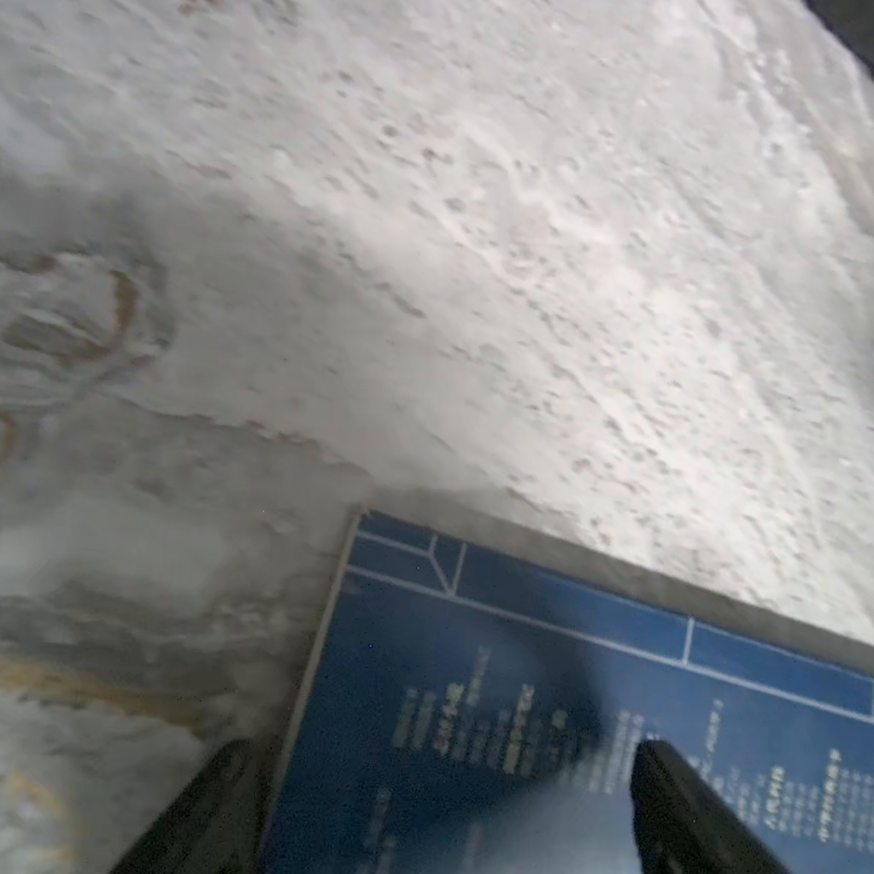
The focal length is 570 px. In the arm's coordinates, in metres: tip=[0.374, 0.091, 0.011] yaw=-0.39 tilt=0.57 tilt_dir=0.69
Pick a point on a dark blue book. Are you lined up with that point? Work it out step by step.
Dark blue book: pixel (530, 638)
Where the gripper would land: (458, 783)
Offset right in the image ≈ 0.013 m
Offset up in the image ≈ 0.021 m
Image right, in the arm's axes = (cos(yaw), sin(yaw)) = (cos(-0.39), sin(-0.39)) = (0.925, -0.380)
Image up, in the arm's axes = (-sin(yaw), cos(yaw)) = (0.380, 0.925)
Move = offset right × image right + offset up × image up = 0.013 × (0.925, -0.380) + 0.021 × (0.380, 0.925) = (0.020, 0.014) m
New position = tip + move = (0.374, 0.091) + (0.020, 0.014) = (0.394, 0.105) m
Distance to move = √(0.020² + 0.014²) = 0.024 m
Lined up (within 0.02 m)? 0.024 ≥ 0.02, so no
